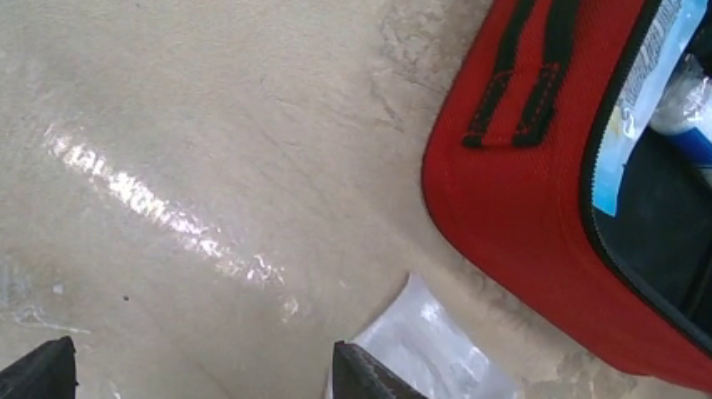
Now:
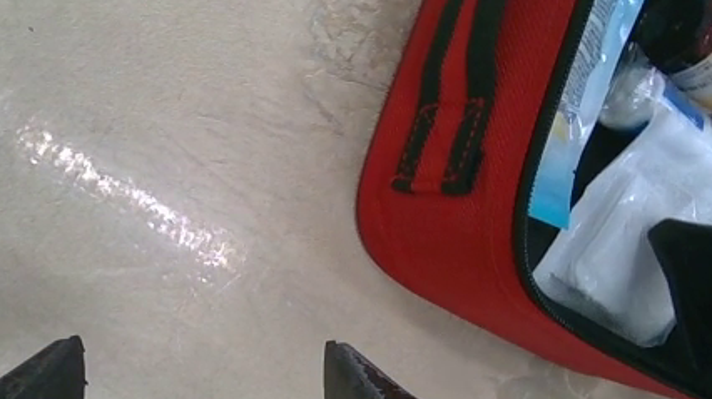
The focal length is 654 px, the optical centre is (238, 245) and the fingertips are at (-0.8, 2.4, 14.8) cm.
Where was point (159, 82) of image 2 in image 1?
[244, 65]
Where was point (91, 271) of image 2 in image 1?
[168, 231]
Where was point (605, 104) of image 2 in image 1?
[657, 108]
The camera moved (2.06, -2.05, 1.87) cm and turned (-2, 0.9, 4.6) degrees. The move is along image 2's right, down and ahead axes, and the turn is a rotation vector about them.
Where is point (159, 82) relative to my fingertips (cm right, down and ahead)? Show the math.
In image 1: (244, 65)
Lens distortion: small
Corrected for the turn = (244, 65) rotated by (2, -0.9, -4.6) degrees = (218, 41)
Disparity in x = 218 - 159 = 59 px
Pixels from centre = 218 - 238 = -20 px
Depth = (focal length × move right - pixels from centre × move ahead) / disparity = (654 × 2.06 - (-20) × 1.87) / 59 = (1347.24 - (-37.4)) / 59 = 1384.64 / 59 = 23.5 cm
Right of the camera = (x - centre x) × depth / focal length = (159 - 238) × 23.5 / 654 = -2.8 cm
Down from the camera = (y - centre y) × depth / focal length = (82 - 245) × 23.5 / 654 = -5.9 cm
Offset = (right, down, depth) - fingertips = (-2.8, -5.9, 23.5) - (-0.8, 2.4, 14.8) = (-2.0, -8.3, 8.7) cm
Would the fingertips close on that exact spot? no
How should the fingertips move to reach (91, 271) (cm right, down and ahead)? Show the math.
In image 1: (168, 231)
Lens distortion: small
Corrected for the turn = (168, 231) rotated by (2, -0.9, -4.6) degrees = (156, 214)
Disparity in x = 156 - 91 = 65 px
Pixels from centre = 156 - 238 = -82 px
Depth = (focal length × move right - pixels from centre × move ahead) / disparity = (654 × 2.06 - (-82) × 1.87) / 65 = (1347.24 - (-153.34)) / 65 = 1500.58 / 65 = 23.1 cm
Right of the camera = (x - centre x) × depth / focal length = (91 - 238) × 23.1 / 654 = -5.2 cm
Down from the camera = (y - centre y) × depth / focal length = (271 - 245) × 23.1 / 654 = 0.9 cm
Offset = (right, down, depth) - fingertips = (-5.2, 0.9, 23.1) - (-0.8, 2.4, 14.8) = (-4.4, -1.5, 8.3) cm
Would the fingertips close on that exact spot? no
